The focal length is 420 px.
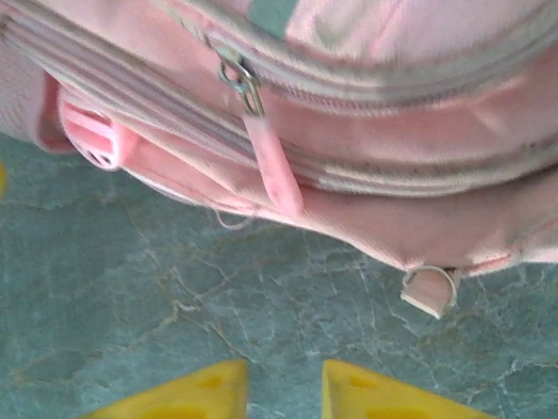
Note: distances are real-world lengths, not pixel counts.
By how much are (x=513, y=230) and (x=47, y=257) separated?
8.88 inches

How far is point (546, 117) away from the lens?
0.314 feet

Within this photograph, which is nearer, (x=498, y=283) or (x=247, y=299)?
(x=498, y=283)

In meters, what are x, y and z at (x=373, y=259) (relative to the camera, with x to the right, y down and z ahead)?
(0.035, 0.018, 0.152)

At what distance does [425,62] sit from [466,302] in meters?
0.08

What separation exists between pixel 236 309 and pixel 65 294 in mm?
106

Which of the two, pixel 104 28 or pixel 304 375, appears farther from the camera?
pixel 304 375

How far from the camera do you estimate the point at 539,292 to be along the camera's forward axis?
129 mm

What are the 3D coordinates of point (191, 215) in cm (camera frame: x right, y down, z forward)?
(-3.9, 0.3, 18.8)

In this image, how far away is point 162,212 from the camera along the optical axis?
19.5 cm

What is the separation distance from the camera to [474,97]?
0.10 meters

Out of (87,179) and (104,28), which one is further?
(87,179)

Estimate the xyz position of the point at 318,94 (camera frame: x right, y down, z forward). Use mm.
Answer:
(10, -28, 103)

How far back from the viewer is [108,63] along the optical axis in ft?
0.45

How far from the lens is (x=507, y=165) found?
101 millimetres

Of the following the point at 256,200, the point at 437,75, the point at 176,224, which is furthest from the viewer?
the point at 176,224

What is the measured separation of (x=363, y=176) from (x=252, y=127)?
3.2cm

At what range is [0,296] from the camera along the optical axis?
0.24 meters

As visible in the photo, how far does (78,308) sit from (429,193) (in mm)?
188

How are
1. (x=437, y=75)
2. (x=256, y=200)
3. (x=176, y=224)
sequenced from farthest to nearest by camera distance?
1. (x=176, y=224)
2. (x=256, y=200)
3. (x=437, y=75)

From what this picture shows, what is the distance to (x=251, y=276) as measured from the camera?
0.17 metres

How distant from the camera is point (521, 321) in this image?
13.1 cm

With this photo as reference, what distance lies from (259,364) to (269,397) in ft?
0.04
